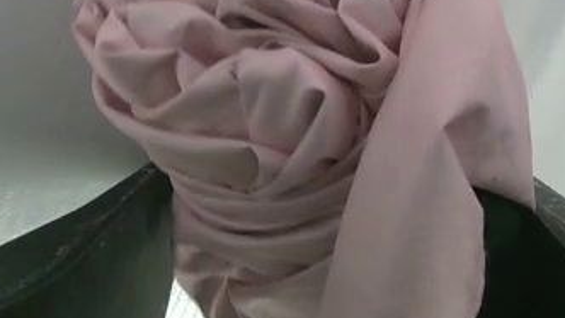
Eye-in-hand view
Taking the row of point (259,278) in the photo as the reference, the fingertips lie above it.
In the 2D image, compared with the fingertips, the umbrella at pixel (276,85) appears higher.
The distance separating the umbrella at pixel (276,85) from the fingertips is 6 cm.
